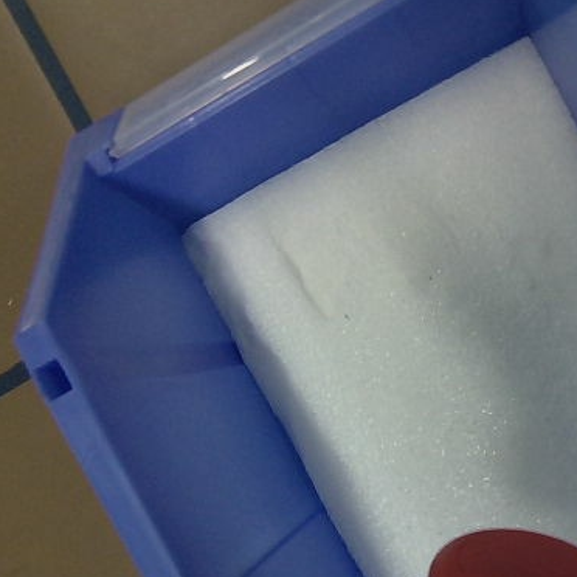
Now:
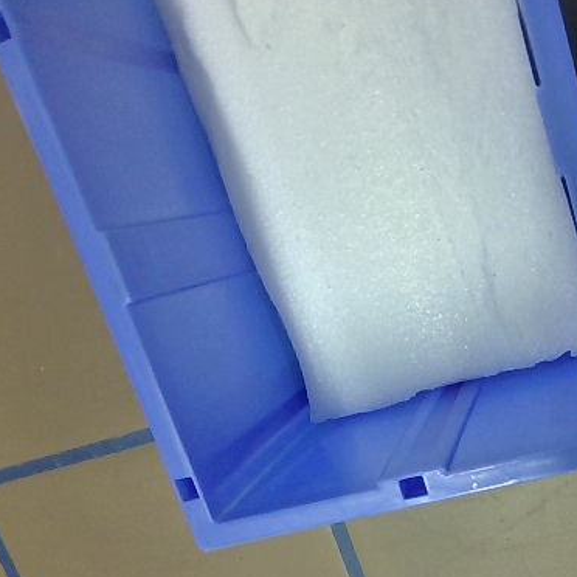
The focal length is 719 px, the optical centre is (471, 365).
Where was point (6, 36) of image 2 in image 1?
[66, 388]
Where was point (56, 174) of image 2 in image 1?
[143, 547]
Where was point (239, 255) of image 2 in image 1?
[342, 561]
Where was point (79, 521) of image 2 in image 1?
out of view
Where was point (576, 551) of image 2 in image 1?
out of view
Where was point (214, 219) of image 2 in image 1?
[311, 527]
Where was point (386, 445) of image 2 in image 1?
out of view
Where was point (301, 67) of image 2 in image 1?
[387, 332]
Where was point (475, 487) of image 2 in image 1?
out of view
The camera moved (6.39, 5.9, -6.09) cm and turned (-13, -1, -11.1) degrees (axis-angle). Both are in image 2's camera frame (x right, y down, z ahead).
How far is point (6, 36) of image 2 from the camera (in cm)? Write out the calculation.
In image 1: (66, 388)
Lens distortion: small
With the camera's turn undone = (66, 388) rotated by (13, 1, 11.1) degrees = (89, 145)
Disparity in y = 145 - 36 = 109 px
Pixels from centre = 145 - 365 = -220 px
Depth = (focal length * move down - pixels from centre * move ahead) / disparity = (719 * 5.9 - (-220) * (-6.09)) / 109 = (4242.1 - 1339.8) / 109 = 2902.3 / 109 = 26.6 cm
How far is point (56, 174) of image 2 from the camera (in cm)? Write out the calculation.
In image 1: (143, 547)
Lens distortion: small
With the camera's turn undone = (143, 547) rotated by (13, 1, 11.1) degrees = (152, 318)
Disparity in y = 318 - 174 = 144 px
Pixels from centre = 318 - 365 = -47 px
Depth = (focal length * move down - pixels from centre * move ahead) / disparity = (719 * 5.9 - (-47) * (-6.09)) / 144 = (4242.1 - 286.23) / 144 = 3955.87 / 144 = 27.5 cm
